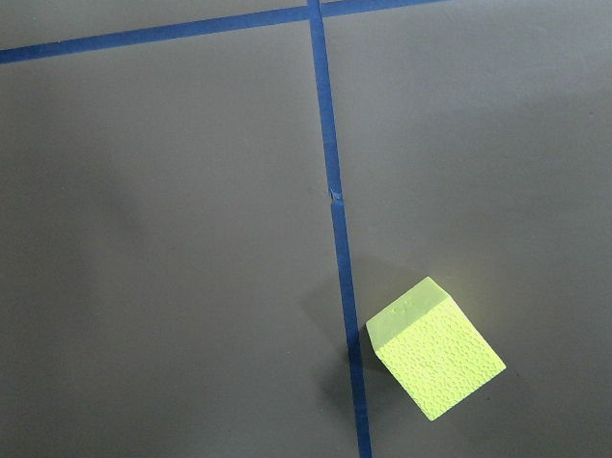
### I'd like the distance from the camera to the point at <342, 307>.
about 34.0 centimetres

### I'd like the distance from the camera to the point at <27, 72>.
about 33.0 centimetres

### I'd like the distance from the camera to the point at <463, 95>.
about 32.2 centimetres

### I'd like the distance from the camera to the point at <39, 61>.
about 32.9 centimetres

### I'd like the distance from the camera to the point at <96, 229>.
about 34.0 centimetres

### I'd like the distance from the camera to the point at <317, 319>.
about 34.2 centimetres

